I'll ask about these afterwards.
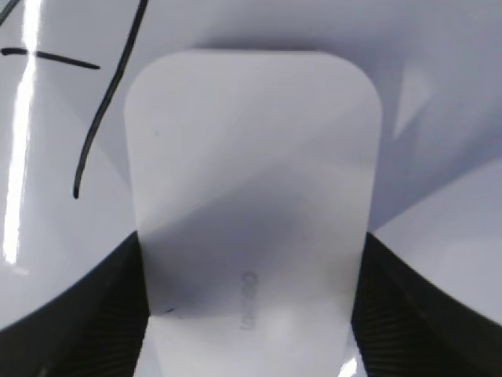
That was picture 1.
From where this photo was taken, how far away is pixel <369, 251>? 0.102 meters
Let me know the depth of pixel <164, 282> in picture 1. 0.110 meters
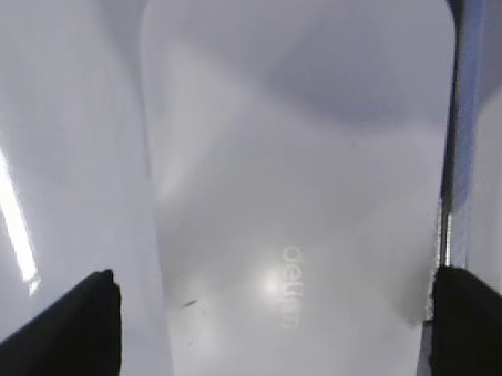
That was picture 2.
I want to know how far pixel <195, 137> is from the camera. 0.120 meters
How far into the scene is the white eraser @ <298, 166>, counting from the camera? 0.120 meters
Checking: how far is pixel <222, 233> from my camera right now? 0.127 meters
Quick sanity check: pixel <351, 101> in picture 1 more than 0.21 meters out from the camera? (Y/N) N
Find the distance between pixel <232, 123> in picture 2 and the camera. 0.118 meters
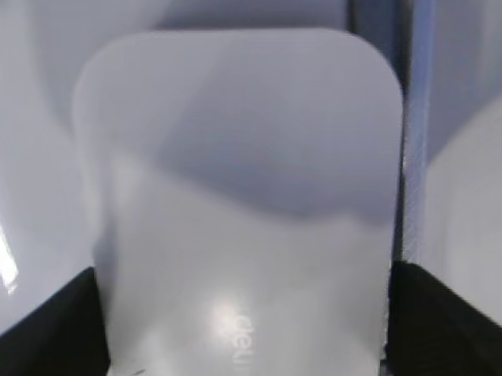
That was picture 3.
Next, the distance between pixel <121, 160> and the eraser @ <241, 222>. 0.027 meters
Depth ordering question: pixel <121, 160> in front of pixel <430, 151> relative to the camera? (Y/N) Y
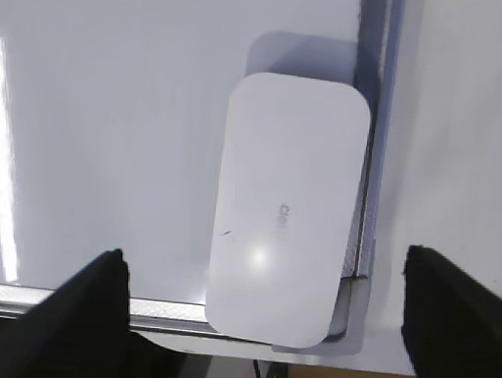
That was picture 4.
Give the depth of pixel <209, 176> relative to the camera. 0.257 meters
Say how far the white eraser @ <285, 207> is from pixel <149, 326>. 0.107 meters
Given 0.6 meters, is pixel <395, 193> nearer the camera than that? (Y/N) Y
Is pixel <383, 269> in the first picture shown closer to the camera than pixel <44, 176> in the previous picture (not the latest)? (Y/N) Y
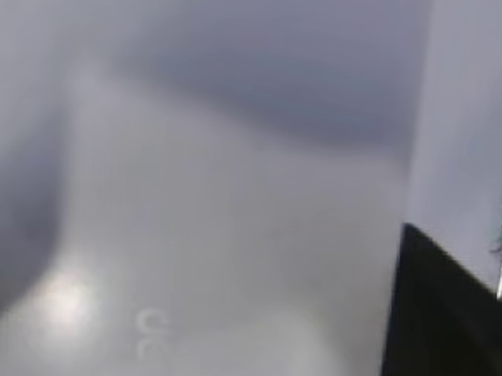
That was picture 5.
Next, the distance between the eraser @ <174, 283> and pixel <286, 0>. 0.038 meters
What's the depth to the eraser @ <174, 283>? 0.107 meters
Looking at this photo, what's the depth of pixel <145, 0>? 0.092 meters
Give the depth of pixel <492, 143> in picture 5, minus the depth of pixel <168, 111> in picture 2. 0.121 meters
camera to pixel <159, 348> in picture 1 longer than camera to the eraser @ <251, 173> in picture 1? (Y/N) Y
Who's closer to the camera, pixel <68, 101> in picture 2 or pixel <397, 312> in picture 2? Pixel <397, 312> in picture 2
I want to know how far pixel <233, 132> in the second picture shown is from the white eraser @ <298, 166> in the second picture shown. 0.016 meters
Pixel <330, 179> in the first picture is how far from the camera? 0.098 meters
